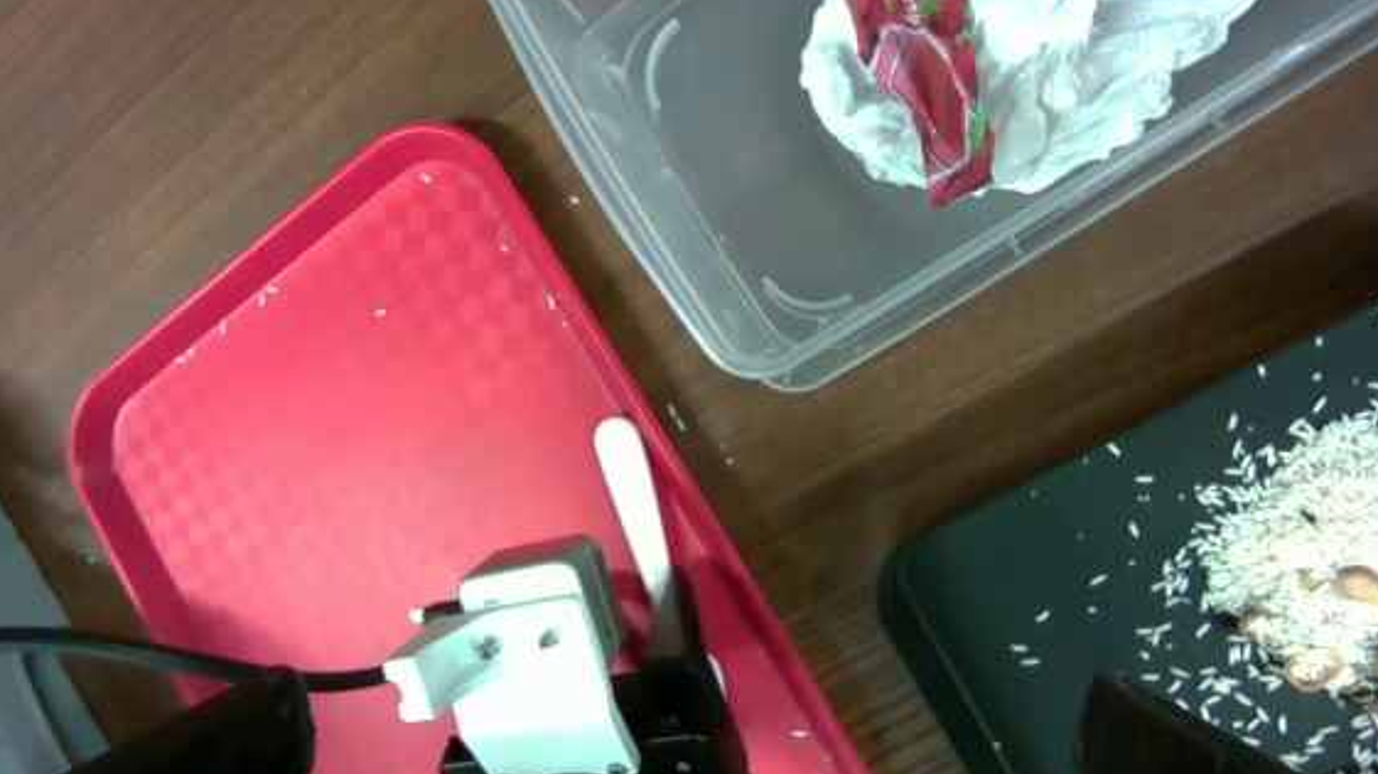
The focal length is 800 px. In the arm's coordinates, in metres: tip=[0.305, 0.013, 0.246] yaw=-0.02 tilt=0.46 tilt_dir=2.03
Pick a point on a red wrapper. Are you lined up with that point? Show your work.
Red wrapper: at (910, 60)
Where the gripper would land: (829, 482)
Gap right in the picture ≈ 0.032 m
Gap up in the picture ≈ 0.164 m
Picture right, in the arm's axes = (cos(yaw), sin(yaw)) = (cos(-0.02), sin(-0.02)) = (1.000, -0.020)
Picture up, in the arm's axes = (-sin(yaw), cos(yaw)) = (0.020, 1.000)
Move = gap right × picture right + gap up × picture up = 0.032 × (1.000, -0.020) + 0.164 × (0.020, 1.000) = (0.035, 0.163) m
Goal = tip + move = (0.305, 0.013) + (0.035, 0.163) = (0.340, 0.176) m
Length of the move = √(0.035² + 0.163²) = 0.167 m
Lined up (within 0.02 m)? 0.167 ≥ 0.02, so no
